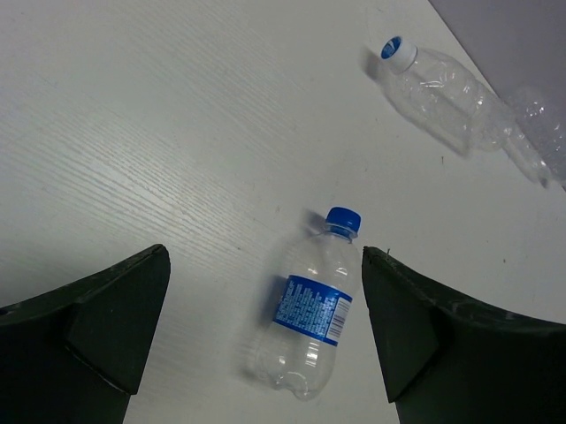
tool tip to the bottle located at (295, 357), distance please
approx 15.3 cm

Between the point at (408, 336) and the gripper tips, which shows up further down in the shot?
In the shot, the point at (408, 336) appears further down.

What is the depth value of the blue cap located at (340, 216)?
Close to 30.3 cm.

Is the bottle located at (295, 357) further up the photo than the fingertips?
No.

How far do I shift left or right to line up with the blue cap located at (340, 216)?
Something like 6.1 cm to the right.

